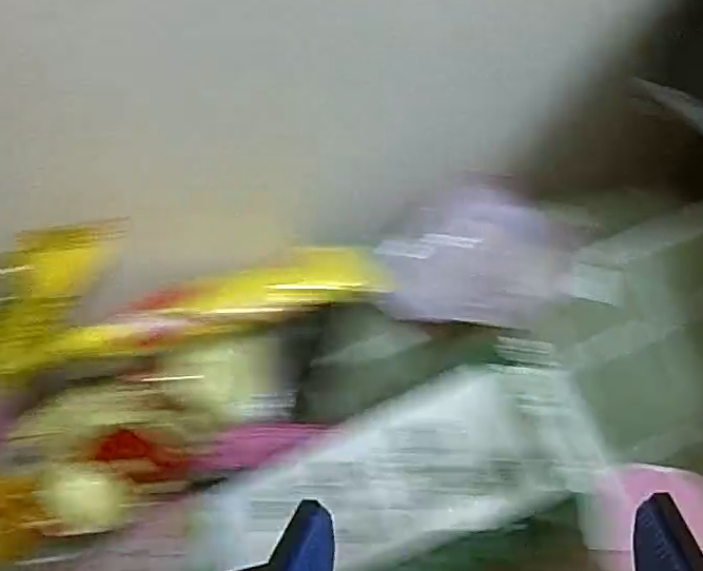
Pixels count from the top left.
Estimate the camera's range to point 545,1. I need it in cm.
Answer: I'd estimate 24.4 centimeters.
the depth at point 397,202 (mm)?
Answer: I'd say 284 millimeters.
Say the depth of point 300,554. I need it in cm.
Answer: Point 300,554 sits about 9.7 centimeters away.
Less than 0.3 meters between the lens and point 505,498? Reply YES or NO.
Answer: YES.
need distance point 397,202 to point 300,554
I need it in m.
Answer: Straight line: 0.205 meters.
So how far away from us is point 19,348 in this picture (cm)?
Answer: Roughly 19.9 centimeters from the viewpoint.
